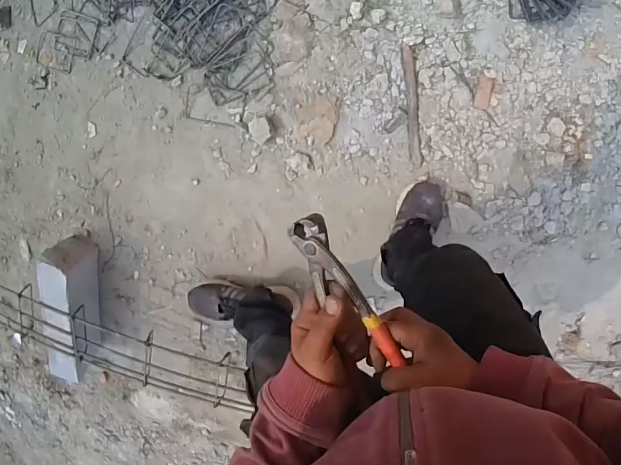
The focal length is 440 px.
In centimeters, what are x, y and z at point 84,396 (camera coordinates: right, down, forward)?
(-85.0, 57.4, 136.2)

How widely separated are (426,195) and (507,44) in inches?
16.73

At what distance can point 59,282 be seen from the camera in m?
0.985

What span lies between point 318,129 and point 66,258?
0.746m

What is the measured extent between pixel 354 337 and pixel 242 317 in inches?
25.32

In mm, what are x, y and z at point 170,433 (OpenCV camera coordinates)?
(-533, 692, 1391)

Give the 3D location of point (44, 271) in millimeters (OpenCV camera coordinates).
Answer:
(-701, 105, 985)

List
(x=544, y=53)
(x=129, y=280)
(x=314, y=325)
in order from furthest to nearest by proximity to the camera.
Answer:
1. (x=129, y=280)
2. (x=544, y=53)
3. (x=314, y=325)

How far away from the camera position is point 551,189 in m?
1.037

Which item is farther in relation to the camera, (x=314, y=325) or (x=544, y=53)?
(x=544, y=53)

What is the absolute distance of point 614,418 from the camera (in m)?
0.268

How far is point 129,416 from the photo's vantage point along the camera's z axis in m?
1.386

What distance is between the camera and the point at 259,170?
1.085 meters

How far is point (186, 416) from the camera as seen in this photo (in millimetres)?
1369

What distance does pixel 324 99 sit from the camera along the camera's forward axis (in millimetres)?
1026

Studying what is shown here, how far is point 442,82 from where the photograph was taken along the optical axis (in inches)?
39.00

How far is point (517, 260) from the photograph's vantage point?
1.117 metres

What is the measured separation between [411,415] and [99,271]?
1.197 m

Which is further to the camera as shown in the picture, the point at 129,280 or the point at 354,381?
the point at 129,280

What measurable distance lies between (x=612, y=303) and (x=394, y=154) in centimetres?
89.6

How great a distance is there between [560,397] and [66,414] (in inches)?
67.78

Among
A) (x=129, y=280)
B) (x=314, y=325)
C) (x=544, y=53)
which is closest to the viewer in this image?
(x=314, y=325)
